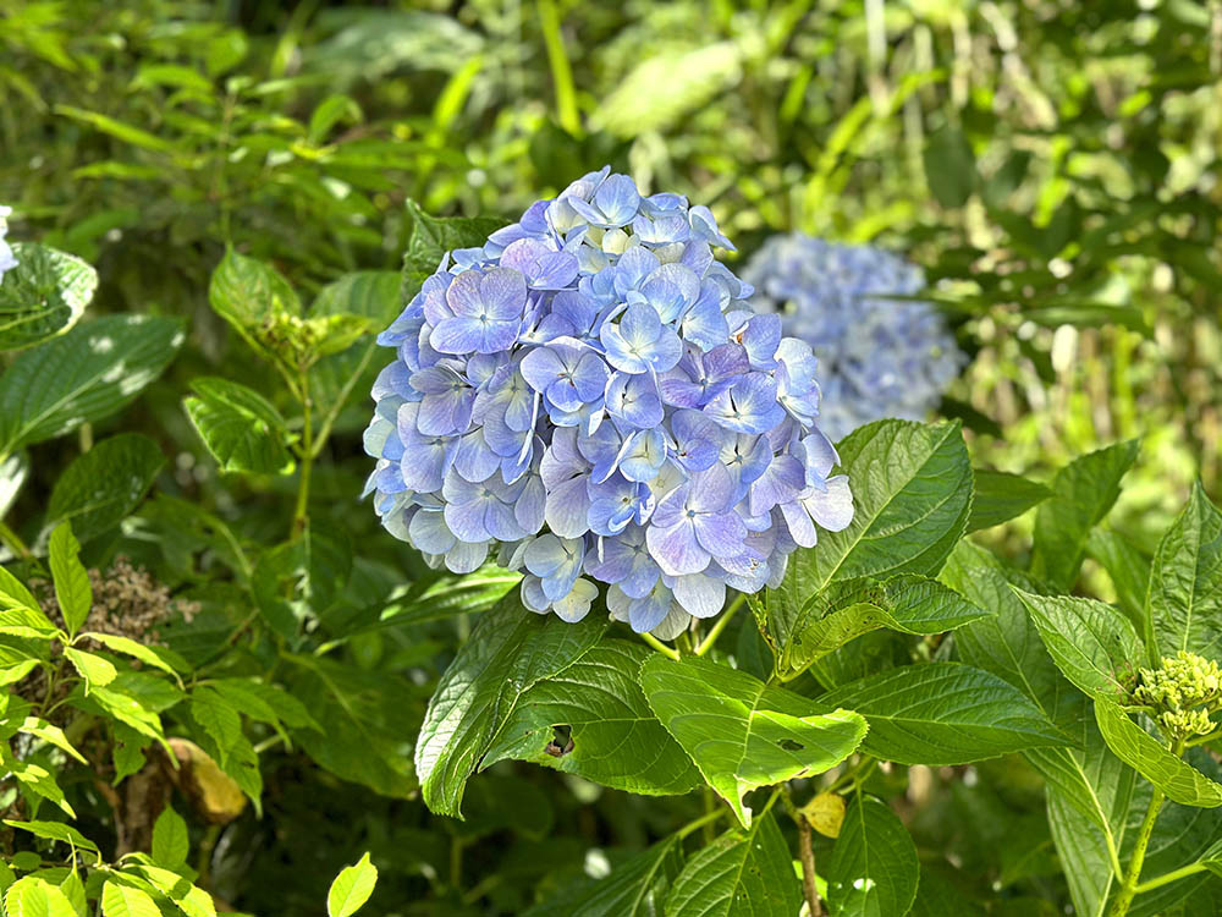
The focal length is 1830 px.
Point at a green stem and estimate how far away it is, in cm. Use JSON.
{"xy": [304, 460], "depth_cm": 81.2}
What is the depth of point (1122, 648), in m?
0.644
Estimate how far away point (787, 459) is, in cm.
62.9
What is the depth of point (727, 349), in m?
0.630
